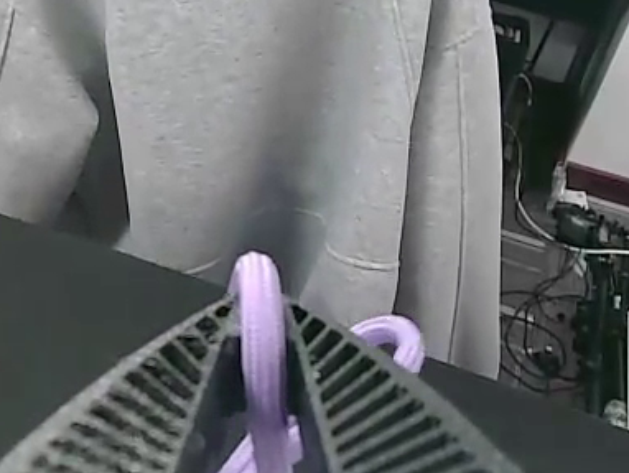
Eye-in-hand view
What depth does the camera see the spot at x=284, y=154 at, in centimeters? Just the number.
64.8
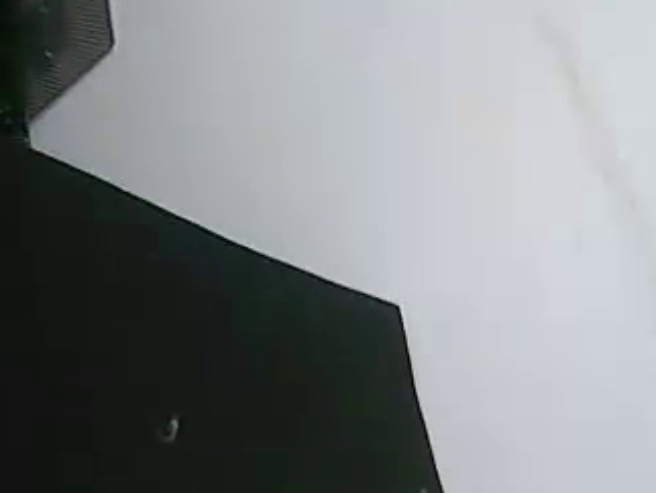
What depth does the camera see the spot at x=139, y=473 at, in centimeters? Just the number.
53.4
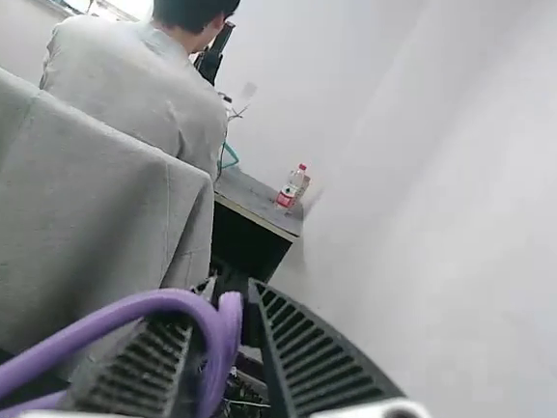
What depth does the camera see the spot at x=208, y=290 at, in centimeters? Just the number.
12.3
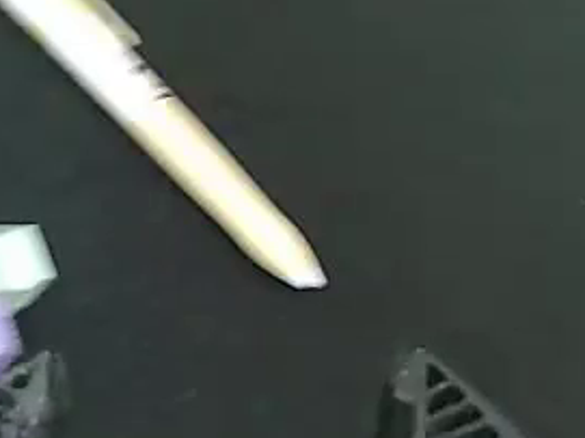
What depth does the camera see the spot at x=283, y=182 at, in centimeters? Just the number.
31.7
